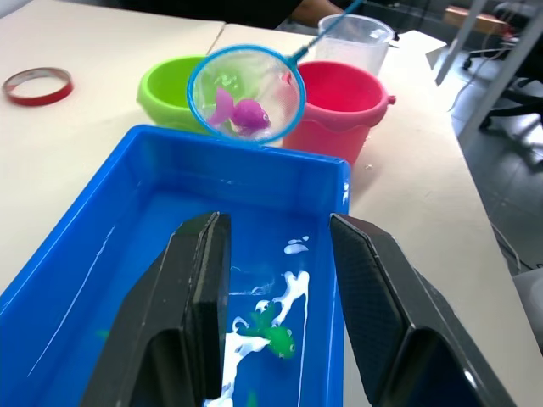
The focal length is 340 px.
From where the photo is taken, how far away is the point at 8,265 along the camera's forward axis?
24.6cm

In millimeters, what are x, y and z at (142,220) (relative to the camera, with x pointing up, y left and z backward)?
(-16, 112, -284)

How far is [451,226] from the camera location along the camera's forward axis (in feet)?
1.07

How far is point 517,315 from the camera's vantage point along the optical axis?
265 mm

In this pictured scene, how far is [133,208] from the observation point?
27.6 cm

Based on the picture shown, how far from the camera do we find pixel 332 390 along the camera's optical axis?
0.497 ft

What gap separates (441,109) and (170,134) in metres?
0.40

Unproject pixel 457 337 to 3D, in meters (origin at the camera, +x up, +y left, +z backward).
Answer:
(-0.024, -0.033, -0.058)

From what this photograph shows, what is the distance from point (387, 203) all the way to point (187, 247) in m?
0.30

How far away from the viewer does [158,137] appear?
264mm

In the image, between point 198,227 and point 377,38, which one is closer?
point 198,227

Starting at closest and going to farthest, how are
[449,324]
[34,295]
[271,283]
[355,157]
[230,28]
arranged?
[449,324] → [34,295] → [271,283] → [355,157] → [230,28]

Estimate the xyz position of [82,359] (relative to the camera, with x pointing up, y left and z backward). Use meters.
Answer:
(-0.097, 0.117, -0.202)

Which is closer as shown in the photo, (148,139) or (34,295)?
(34,295)

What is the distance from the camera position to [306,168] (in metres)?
0.26

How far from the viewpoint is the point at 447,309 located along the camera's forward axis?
0.201 feet

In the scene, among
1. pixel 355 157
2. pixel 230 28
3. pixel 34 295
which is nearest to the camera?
pixel 34 295

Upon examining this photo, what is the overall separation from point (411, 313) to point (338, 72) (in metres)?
0.33

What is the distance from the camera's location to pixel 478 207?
13.63 inches

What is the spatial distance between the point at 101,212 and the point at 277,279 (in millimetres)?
136

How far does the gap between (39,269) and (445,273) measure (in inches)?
11.82

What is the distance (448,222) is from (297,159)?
18.2 cm

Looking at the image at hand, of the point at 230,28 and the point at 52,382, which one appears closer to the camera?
the point at 52,382
